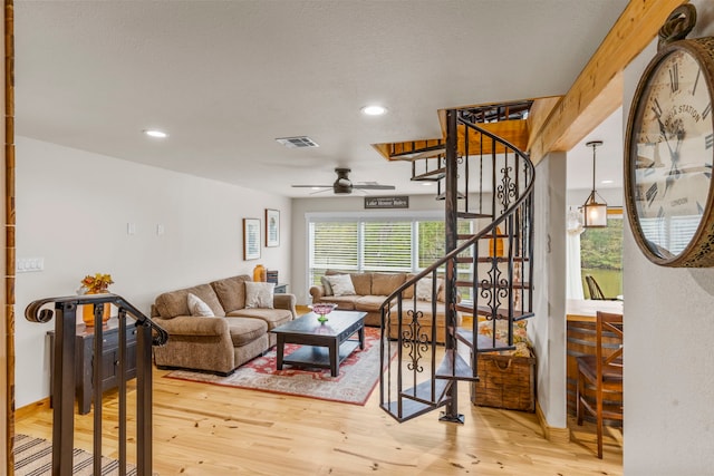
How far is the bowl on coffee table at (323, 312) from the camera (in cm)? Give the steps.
Opposite edges: (310, 307), (336, 307)
True span ≈ 32.1 cm
Span in the image = 336 - 310 = 26 px
Focal length ≈ 370 px
Distance = focal length * true span / span in the image = 370 * 32.1 / 26 = 456.8 cm
